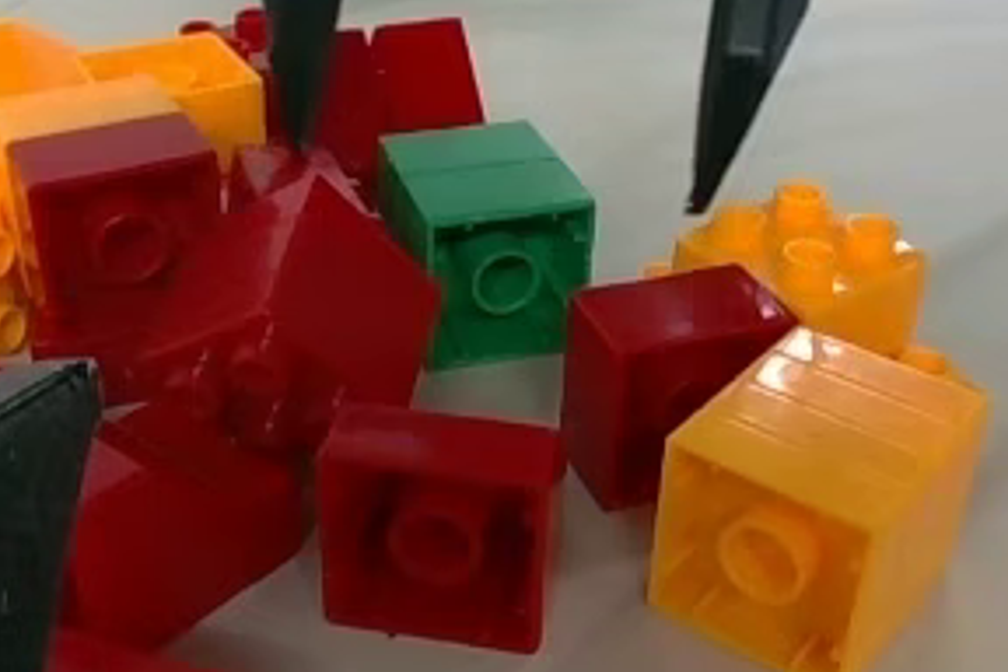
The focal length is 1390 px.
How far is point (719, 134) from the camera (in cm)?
24.9
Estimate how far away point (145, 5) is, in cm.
41.6
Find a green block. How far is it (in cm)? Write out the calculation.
Location: (491, 232)
Edges: (477, 126), (510, 359)
Span in pixels = √((510 − 477)² + (359 − 126)²) = 235 px
Actual span ≈ 4.1 cm
Distance = focal length × actual span / span in pixels = 1390 × 4.1 / 235 = 24.3 cm
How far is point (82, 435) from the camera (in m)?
0.10
